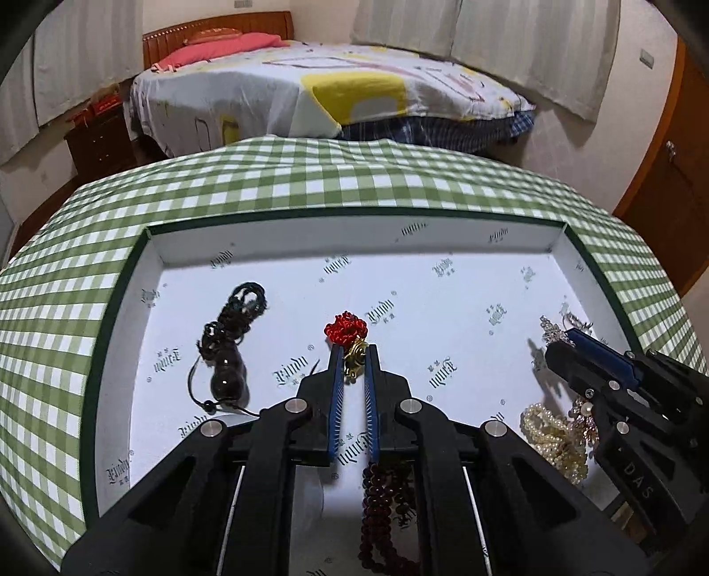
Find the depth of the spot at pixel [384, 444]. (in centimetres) Approximately 6.3 centimetres.
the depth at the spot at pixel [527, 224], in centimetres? Roughly 18.1 centimetres.
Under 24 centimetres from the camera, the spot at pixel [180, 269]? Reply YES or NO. YES
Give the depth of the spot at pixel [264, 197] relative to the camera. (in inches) Looks like 8.3 inches.
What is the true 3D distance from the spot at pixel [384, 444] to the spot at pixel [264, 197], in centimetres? About 20.5 centimetres, straight-line.
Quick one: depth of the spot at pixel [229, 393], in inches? Close to 4.2 inches.
